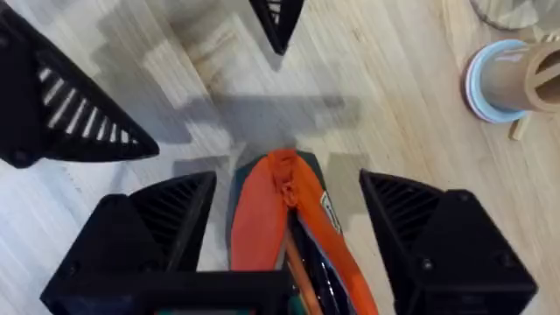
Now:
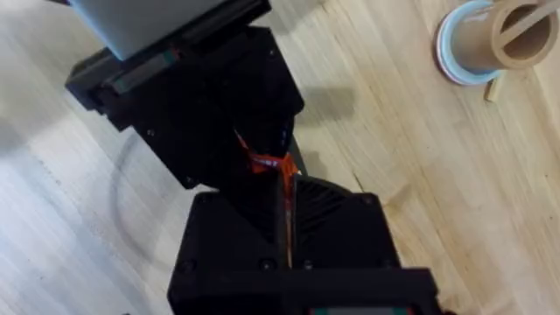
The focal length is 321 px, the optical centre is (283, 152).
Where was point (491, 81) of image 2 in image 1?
[516, 121]
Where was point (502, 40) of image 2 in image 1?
[535, 82]
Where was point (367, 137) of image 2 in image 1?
[389, 166]
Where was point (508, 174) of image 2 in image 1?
[528, 214]
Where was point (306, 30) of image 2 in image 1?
[338, 55]
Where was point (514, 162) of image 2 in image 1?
[535, 202]
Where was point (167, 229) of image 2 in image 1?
hidden
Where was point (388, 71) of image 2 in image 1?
[415, 102]
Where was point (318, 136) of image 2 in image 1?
[340, 162]
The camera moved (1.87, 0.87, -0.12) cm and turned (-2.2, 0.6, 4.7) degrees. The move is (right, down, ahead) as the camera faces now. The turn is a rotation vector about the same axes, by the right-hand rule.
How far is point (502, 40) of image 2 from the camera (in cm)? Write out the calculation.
Match in image 1: (535, 82)
Lens distortion: small
Corrected for the turn = (535, 82) rotated by (2.2, -0.6, -4.7) degrees = (525, 49)
Disparity in x = 525 − 502 = 23 px
Pixels from centre = 525 − 283 = 242 px
Depth = (focal length × move right − pixels from centre × move ahead) ÷ disparity = (321 × 1.87 − 242 × (-0.12)) ÷ 23 = (600.27 − (-29.04)) ÷ 23 = 629.31 ÷ 23 = 27.4 cm
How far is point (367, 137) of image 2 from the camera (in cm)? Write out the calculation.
Match in image 1: (389, 166)
Lens distortion: small
Corrected for the turn = (389, 166) rotated by (2.2, -0.6, -4.7) degrees = (386, 145)
Disparity in x = 386 − 367 = 19 px
Pixels from centre = 386 − 283 = 103 px
Depth = (focal length × move right − pixels from centre × move ahead) ÷ disparity = (321 × 1.87 − 103 × (-0.12)) ÷ 19 = (600.27 − (-12.36)) ÷ 19 = 612.63 ÷ 19 = 32.2 cm
